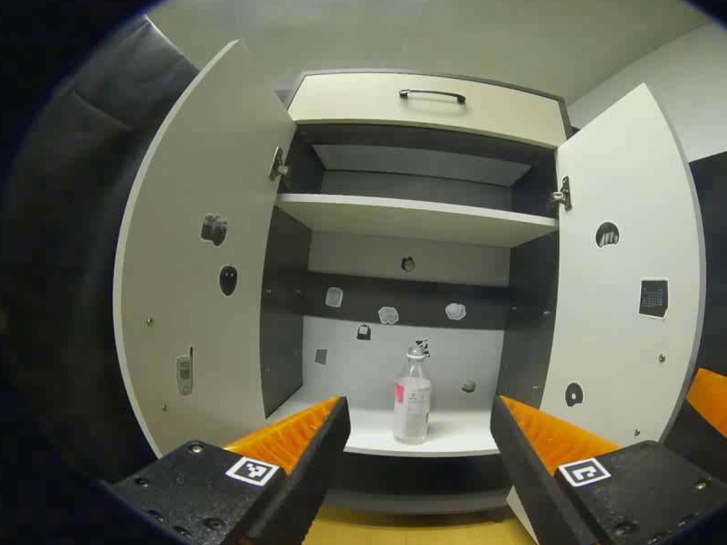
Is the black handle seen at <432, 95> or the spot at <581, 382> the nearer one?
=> The spot at <581, 382>, by the look of it.
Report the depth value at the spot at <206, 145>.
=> 9.3 inches from the camera.
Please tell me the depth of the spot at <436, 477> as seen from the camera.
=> Depth: 18.8 inches.
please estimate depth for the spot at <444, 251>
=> Close to 25.8 inches.
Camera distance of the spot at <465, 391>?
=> 24.6 inches from the camera.
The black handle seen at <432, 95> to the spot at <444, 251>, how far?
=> Estimated: 15.5 inches.
